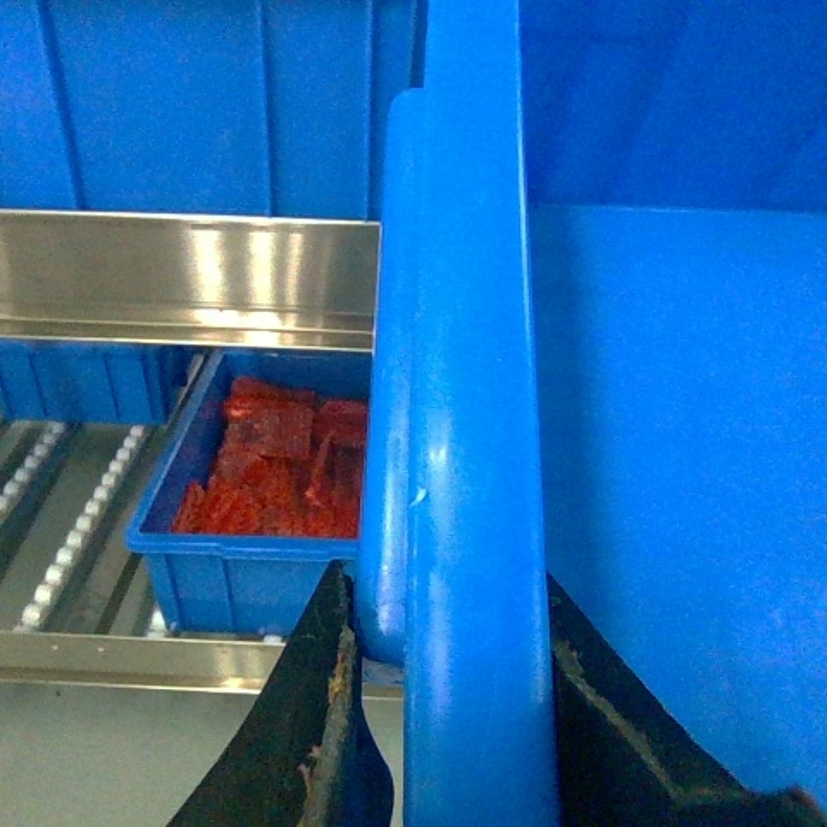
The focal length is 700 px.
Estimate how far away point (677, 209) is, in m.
0.286
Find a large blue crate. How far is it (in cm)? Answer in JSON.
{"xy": [155, 95], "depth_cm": 44.8}
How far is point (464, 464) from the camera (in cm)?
7.9
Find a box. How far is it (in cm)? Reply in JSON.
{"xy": [455, 448], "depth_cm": 8.0}
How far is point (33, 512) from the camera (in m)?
1.063
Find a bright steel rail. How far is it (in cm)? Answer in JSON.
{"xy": [93, 278], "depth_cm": 48.6}
